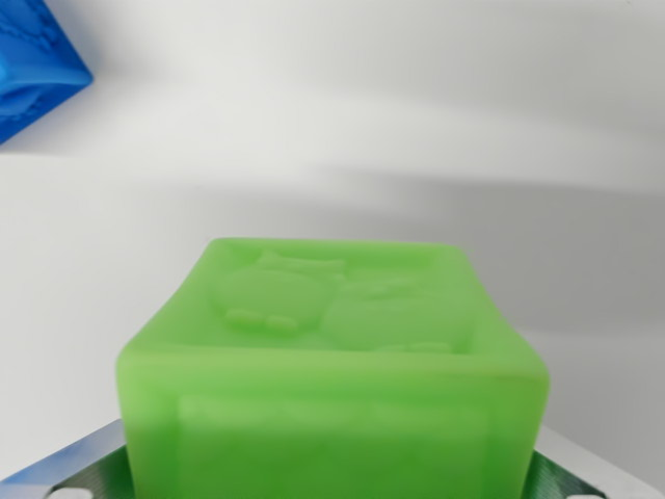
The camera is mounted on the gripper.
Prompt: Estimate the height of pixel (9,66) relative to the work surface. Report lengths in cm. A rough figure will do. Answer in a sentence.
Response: Pixel (9,66) is 5 cm above the work surface.

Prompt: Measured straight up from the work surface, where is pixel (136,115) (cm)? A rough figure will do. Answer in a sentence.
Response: Pixel (136,115) is 0 cm above the work surface.

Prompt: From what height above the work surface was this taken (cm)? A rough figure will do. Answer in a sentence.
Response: The camera is 20 cm above the work surface.

